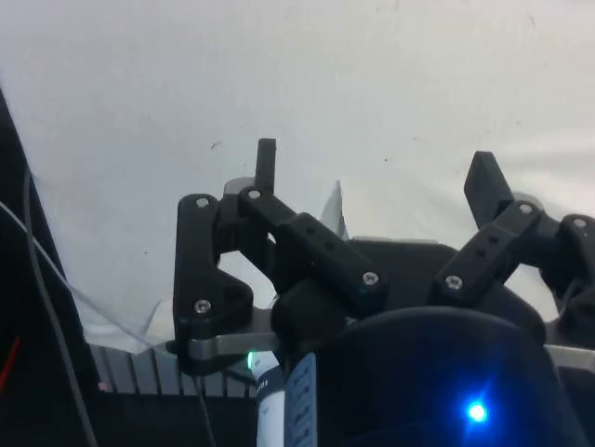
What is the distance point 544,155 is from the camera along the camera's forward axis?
2.152ft

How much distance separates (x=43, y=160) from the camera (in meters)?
0.67

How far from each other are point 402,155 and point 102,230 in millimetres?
404

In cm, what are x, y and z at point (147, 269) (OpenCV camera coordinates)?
(-21.8, 5.2, 81.2)

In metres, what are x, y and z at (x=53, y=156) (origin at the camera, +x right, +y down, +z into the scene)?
(-0.289, -0.090, 0.670)

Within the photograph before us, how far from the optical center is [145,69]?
1.922 feet

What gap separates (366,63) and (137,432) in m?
0.91

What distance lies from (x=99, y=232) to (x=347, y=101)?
379 millimetres

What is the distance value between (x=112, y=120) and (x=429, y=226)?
40.9 cm

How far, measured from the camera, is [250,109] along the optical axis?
2.026 ft

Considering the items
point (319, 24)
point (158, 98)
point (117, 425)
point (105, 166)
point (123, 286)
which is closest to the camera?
point (319, 24)

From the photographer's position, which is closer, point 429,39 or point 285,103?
point 429,39

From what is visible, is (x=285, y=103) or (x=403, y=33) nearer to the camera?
(x=403, y=33)

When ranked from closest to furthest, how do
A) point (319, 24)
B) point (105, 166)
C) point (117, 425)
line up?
point (319, 24) → point (105, 166) → point (117, 425)

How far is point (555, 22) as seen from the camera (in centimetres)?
54.4

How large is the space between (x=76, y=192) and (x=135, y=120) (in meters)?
0.14

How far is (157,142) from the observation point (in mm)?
651

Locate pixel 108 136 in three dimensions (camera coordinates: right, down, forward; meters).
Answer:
(-0.217, -0.110, 0.647)

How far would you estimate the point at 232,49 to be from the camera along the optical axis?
56.9 cm

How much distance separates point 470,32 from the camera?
55.2cm

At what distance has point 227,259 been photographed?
79.2 cm

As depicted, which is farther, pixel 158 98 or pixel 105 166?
pixel 105 166

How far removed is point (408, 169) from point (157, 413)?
72.9cm
